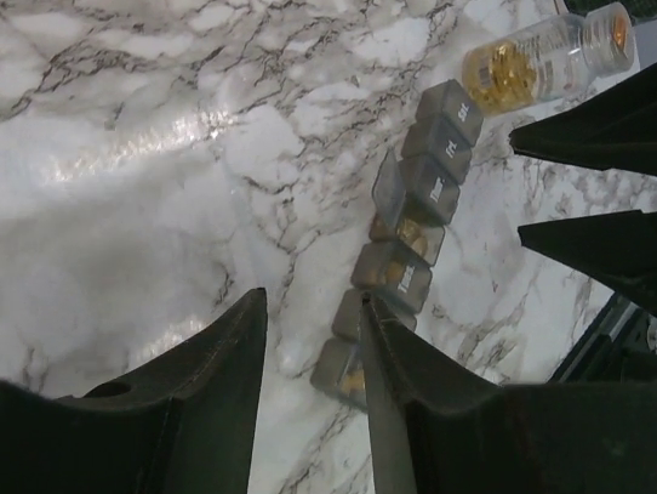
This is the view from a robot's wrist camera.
Query: depth of the spot at pixel (30, 135)
Result: The camera is 16.5 cm from the spot at pixel (30, 135).
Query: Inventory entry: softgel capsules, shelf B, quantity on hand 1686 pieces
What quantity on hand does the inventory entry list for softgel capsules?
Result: 1686 pieces
Query: Of the spot at pixel (85, 263) and the bottle at (536, 62), which sits deeper in the scene?
Result: The bottle at (536, 62) is the more distant one.
Query: How far back from the lens is the spot at pixel (18, 46)?
Result: 16.3 cm.
Query: How far off is the spot at pixel (547, 336) from whoever took this picture?
Result: 39.9 cm from the camera.
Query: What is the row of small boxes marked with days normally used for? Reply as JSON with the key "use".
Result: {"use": "sorting pills by day of the week"}
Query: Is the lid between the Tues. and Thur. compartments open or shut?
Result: That lid is open, standing up from its compartment.
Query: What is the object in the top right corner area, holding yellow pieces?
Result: A clear bottle of yellow capsules
